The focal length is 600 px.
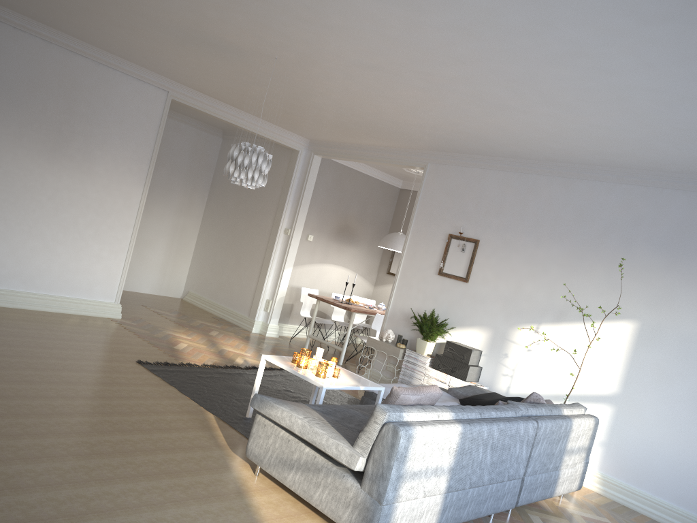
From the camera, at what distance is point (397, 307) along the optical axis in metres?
6.96

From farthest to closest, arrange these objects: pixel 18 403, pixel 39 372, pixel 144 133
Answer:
pixel 144 133, pixel 39 372, pixel 18 403

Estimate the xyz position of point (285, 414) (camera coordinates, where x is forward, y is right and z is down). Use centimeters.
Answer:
(339, -35, 80)

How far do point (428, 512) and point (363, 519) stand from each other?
0.43 meters

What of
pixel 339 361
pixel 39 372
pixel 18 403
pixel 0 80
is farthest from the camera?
pixel 339 361

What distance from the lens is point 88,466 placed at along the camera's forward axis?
318cm

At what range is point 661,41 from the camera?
286cm

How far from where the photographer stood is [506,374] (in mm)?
5919

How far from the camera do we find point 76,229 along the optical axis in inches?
256

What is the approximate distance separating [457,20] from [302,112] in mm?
3579

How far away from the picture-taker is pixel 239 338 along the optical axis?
25.3 ft

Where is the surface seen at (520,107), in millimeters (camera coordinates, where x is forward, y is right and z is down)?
(4420, 1259, -1199)

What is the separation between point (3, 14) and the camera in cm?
557

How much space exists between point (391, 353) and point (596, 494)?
2.40 metres

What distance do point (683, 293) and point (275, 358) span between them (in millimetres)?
3376

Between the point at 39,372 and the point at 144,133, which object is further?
the point at 144,133

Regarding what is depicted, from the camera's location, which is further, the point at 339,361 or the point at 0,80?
the point at 339,361

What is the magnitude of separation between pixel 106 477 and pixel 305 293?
556cm

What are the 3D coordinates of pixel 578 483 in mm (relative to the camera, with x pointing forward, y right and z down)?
(4666, 1781, 1644)

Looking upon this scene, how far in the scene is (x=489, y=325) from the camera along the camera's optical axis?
6.13 meters

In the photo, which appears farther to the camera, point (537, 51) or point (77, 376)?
point (77, 376)

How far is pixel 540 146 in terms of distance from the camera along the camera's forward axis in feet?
17.6

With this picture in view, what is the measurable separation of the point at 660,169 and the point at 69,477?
4.91 meters
